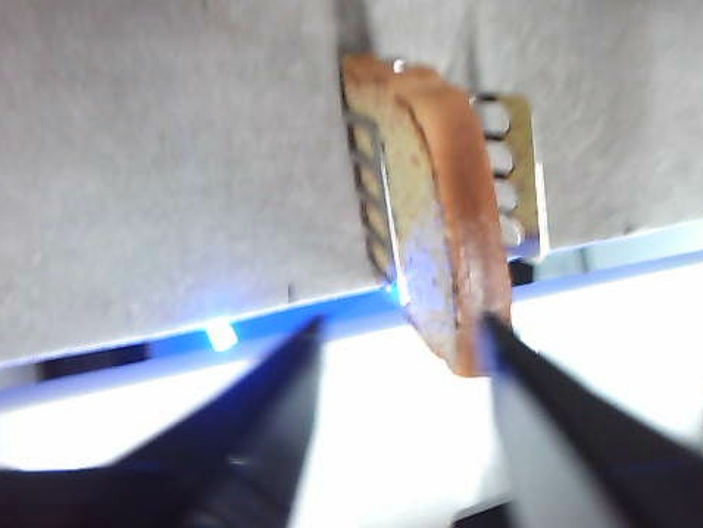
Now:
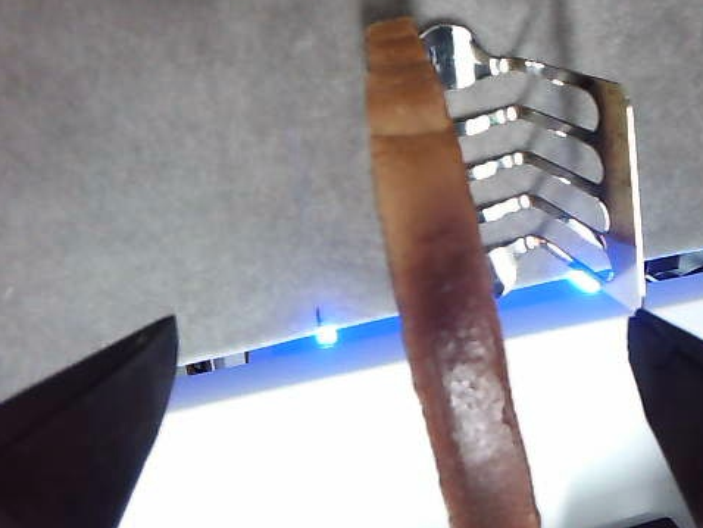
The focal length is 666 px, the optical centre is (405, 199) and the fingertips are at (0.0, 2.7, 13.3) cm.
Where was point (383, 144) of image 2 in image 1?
[412, 93]
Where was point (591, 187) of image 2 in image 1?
[503, 176]
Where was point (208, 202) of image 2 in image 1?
[213, 187]
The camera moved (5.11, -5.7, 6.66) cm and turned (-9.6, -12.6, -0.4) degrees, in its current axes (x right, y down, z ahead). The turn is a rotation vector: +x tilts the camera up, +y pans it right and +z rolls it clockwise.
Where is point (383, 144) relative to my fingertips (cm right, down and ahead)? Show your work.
In image 1: (412, 93)
Lens distortion: small
With the camera's turn undone = (412, 93) rotated by (9.6, 12.6, 0.4) degrees = (566, -30)
Disparity in x = 566 - 383 = 183 px
Pixels from centre = 566 - 405 = 161 px
Depth = (focal length * move right - pixels from centre * move ahead) / disparity = (666 * 5.11 - 161 * 6.66) / 183 = (3403.26 - 1072.26) / 183 = 2331 / 183 = 12.7 cm
Right of the camera = (x - centre x) * depth / focal length = (383 - 405) * 12.7 / 666 = -0.4 cm
Down from the camera = (y - centre y) * depth / focal length = (144 - 199) * 12.7 / 666 = -1.0 cm
From the fingertips = (right, down, depth) - fingertips = (-0.4, -1.0, 12.7) - (0.0, 2.7, 13.3) = (-0.4, -3.7, -0.6) cm
Between the fingers? no
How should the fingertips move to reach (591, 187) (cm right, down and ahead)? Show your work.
In image 1: (503, 176)
Lens distortion: small
With the camera's turn undone = (503, 176) rotated by (9.6, 12.6, 0.4) degrees = (665, 59)
Disparity in y = 59 - 187 = -128 px
Pixels from centre = 59 - 199 = -140 px
Depth = (focal length * move down - pixels from centre * move ahead) / disparity = (666 * (-5.7) - (-140) * 6.66) / (-128) = (-3796.2 - (-932.4)) / (-128) = -2863.8 / (-128) = 22.4 cm
Right of the camera = (x - centre x) * depth / focal length = (591 - 405) * 22.4 / 666 = 6.3 cm
Down from the camera = (y - centre y) * depth / focal length = (187 - 199) * 22.4 / 666 = -0.4 cm
From the fingertips = (right, down, depth) - fingertips = (6.3, -0.4, 22.4) - (0.0, 2.7, 13.3) = (6.3, -3.1, 9.1) cm
Between the fingers? no
